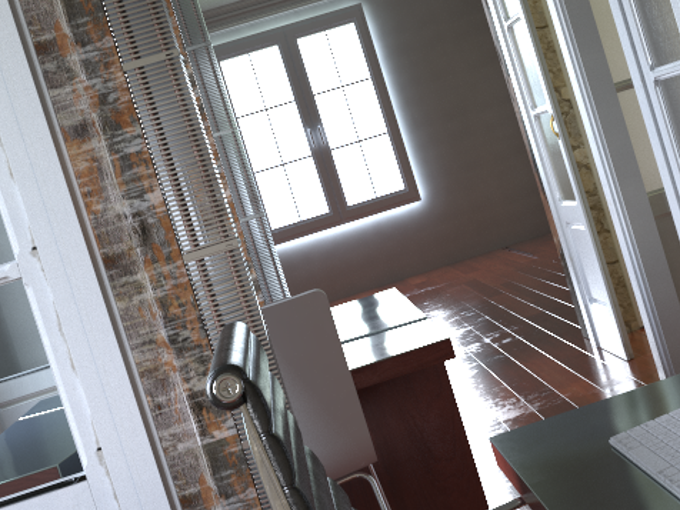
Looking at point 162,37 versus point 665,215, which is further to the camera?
point 665,215

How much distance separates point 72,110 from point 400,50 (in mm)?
9891

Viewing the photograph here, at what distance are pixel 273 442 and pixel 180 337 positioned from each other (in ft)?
4.79

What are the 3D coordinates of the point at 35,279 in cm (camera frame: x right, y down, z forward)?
(-61, 5, 260)

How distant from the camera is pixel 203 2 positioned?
37.6ft

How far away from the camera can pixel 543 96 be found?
5.59 meters

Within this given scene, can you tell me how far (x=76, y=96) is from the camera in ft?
8.39

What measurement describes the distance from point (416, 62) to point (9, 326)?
9.94 m

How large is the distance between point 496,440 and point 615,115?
3.23 metres

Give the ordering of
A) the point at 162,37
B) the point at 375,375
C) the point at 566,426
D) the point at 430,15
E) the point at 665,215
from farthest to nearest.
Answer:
the point at 430,15
the point at 665,215
the point at 375,375
the point at 162,37
the point at 566,426

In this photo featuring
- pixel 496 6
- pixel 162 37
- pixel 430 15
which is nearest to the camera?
pixel 162 37

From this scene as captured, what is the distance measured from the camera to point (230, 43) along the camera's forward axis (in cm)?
1206

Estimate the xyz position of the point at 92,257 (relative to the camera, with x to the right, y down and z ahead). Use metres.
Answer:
(-0.50, 0.00, 2.60)

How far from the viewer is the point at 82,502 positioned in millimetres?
2624

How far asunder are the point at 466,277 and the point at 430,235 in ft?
5.51

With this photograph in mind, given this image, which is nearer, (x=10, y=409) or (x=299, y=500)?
(x=299, y=500)

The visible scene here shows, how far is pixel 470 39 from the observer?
1226 centimetres

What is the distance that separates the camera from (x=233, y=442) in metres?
2.61

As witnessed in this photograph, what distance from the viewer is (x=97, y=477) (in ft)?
8.60

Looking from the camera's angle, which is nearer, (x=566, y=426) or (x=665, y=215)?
(x=566, y=426)

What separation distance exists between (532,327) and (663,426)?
18.6ft

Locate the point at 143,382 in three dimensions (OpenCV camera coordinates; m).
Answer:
(-0.39, 0.25, 2.59)

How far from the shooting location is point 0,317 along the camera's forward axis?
2613 millimetres
